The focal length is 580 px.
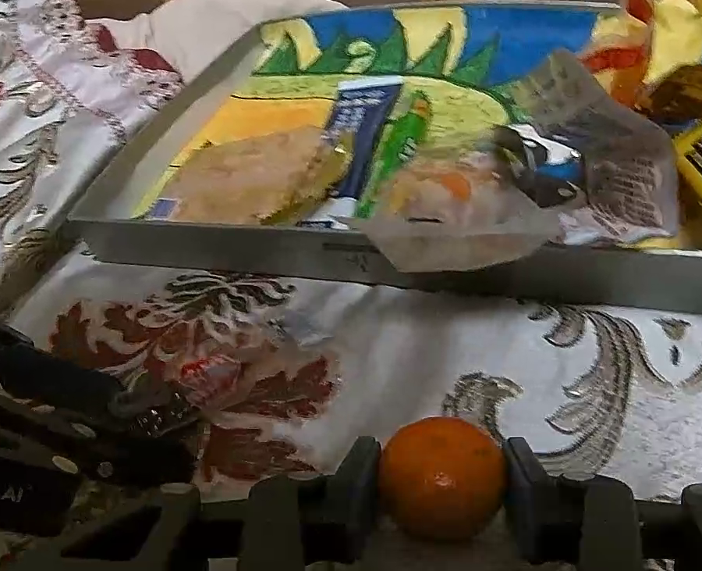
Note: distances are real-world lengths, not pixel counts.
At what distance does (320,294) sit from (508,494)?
149 millimetres

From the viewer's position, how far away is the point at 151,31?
1.464 ft

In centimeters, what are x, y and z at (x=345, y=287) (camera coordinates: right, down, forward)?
(-0.3, 0.1, 25.7)

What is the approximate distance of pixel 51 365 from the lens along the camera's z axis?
0.672 ft

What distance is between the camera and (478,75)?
370 millimetres

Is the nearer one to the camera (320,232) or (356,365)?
(356,365)

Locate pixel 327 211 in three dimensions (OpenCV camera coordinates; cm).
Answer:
(-1.2, -3.6, 28.5)

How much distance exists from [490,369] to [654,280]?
0.07m

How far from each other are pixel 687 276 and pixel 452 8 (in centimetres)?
30.3

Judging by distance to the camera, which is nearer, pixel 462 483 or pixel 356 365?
pixel 462 483

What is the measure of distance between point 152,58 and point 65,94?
75 millimetres

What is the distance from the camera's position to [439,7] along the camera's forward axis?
0.41 meters

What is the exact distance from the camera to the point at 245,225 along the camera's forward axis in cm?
26.4

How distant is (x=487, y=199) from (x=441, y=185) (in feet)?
0.05

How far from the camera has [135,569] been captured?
2.54 inches

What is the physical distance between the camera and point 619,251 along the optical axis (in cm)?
19.1

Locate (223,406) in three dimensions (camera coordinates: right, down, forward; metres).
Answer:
(-0.047, 0.043, 0.207)

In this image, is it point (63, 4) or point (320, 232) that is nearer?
point (320, 232)

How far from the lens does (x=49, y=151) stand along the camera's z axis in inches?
13.79

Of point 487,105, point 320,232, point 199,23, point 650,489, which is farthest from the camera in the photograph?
point 199,23

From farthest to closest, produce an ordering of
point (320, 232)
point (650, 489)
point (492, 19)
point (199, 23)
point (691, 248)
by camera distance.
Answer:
point (199, 23)
point (492, 19)
point (320, 232)
point (691, 248)
point (650, 489)

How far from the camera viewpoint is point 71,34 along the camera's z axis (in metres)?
0.45

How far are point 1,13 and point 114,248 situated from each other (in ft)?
1.05
